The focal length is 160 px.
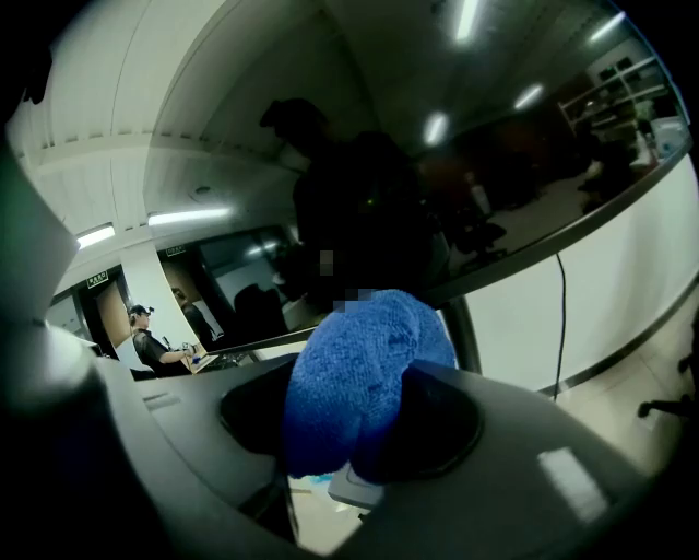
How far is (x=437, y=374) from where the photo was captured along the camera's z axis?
2.47 inches
